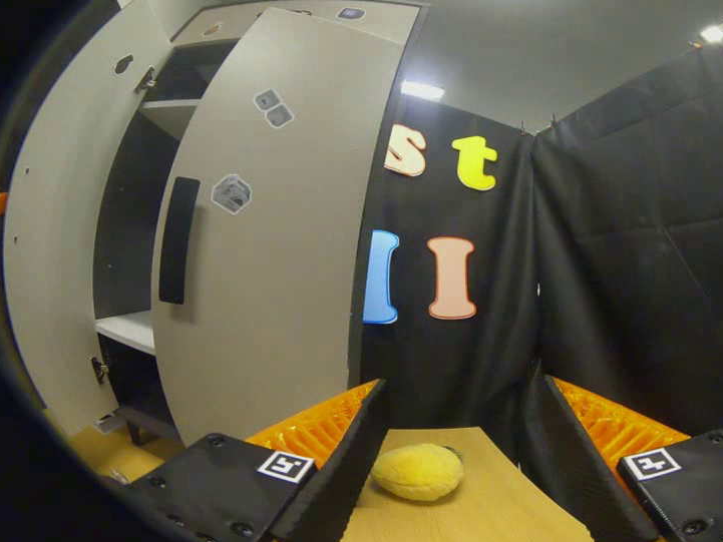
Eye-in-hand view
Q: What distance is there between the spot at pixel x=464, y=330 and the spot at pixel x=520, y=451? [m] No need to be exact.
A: It's about 0.56 m.
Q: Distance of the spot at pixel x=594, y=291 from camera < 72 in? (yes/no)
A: yes
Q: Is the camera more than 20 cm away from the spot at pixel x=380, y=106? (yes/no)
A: yes
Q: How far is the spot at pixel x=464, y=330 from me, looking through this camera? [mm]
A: 1012 mm, roughly.
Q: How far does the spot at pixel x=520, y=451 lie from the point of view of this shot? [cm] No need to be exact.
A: The spot at pixel x=520, y=451 sits about 86 cm away.
